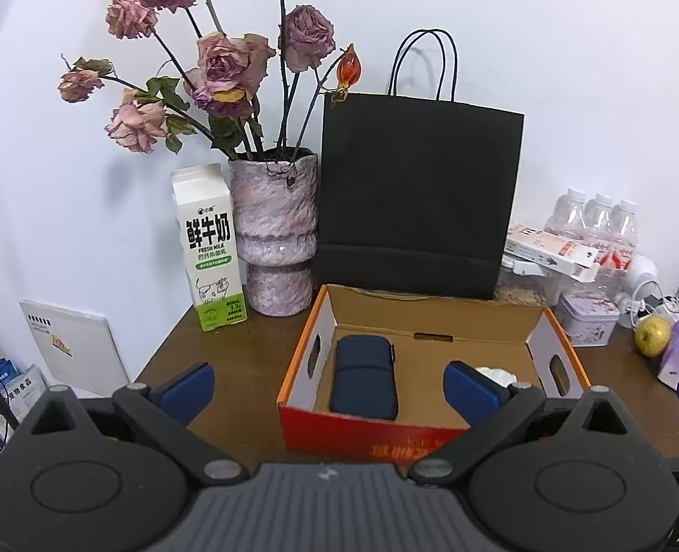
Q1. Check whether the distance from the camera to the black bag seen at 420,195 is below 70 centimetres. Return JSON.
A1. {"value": true}

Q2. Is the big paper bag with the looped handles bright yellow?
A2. No, the big paper bag is black.

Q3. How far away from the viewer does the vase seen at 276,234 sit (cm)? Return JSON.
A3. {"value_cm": 46}

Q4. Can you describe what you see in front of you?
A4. I see a brown table with an open cardboard box holding a dark blue case, along with a black paper bag, a milk carton, a vase of dried-looking flowers and some clear bottles, with my gripper in the foreground.

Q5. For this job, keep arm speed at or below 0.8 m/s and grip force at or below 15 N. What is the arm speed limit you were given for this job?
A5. 0.8 m/s

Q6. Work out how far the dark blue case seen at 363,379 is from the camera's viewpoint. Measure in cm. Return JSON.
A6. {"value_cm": 39}

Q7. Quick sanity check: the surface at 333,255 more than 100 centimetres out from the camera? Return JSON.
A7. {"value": false}

